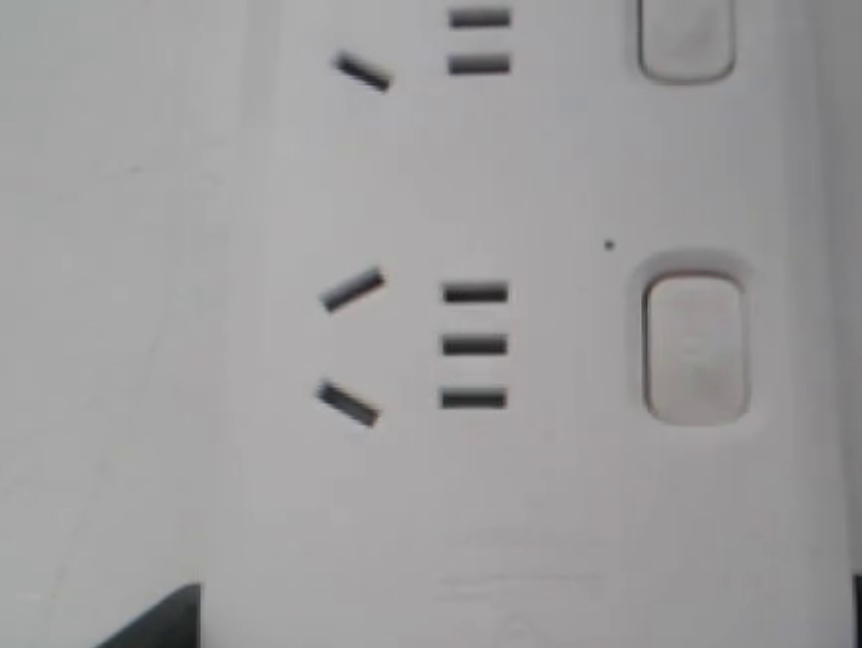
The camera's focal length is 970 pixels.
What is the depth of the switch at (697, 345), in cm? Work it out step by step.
Actual span ~ 1.7 cm
Opposite edges: (697, 275), (697, 424)
Span in pixels = 424 - 275 = 149 px
Distance = focal length * actual span / span in pixels = 970 * 1.7 / 149 = 11.1 cm
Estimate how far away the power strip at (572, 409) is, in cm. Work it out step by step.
Actual span ~ 6.9 cm
Opposite edges: (227, 409), (833, 409)
Span in pixels = 833 - 227 = 606 px
Distance = focal length * actual span / span in pixels = 970 * 6.9 / 606 = 11.0 cm
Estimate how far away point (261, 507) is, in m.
0.110
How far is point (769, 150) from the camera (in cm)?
11.5
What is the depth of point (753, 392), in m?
0.108
